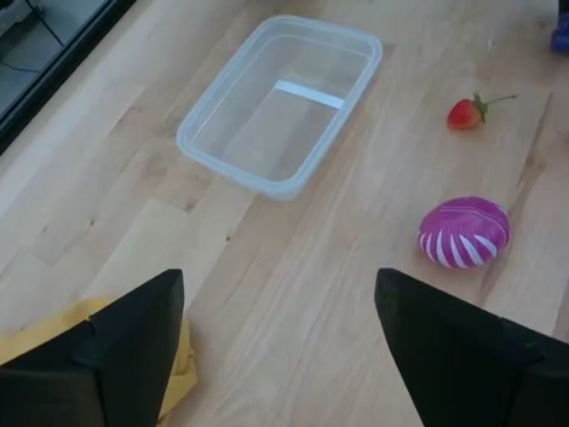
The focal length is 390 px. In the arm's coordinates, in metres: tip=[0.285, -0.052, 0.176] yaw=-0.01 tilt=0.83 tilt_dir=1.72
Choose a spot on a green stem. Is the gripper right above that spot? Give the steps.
Green stem: pixel (480, 107)
Spot straight below the gripper: (307, 367)
Error right in the image ~ 0.156 m
Error up in the image ~ 0.198 m
Image right, in the arm's axes = (cos(yaw), sin(yaw)) = (cos(-0.01), sin(-0.01)) = (1.000, -0.010)
Image up, in the arm's axes = (-sin(yaw), cos(yaw)) = (0.010, 1.000)
Move = error right * image right + error up * image up = 0.156 * (1.000, -0.010) + 0.198 * (0.010, 1.000) = (0.158, 0.196) m
Goal = tip + move = (0.285, -0.052) + (0.158, 0.196) = (0.443, 0.144) m
Distance to move = sqrt(0.158**2 + 0.196**2) = 0.252 m
Lined up (within 0.02 m)? 0.252 >= 0.02, so no
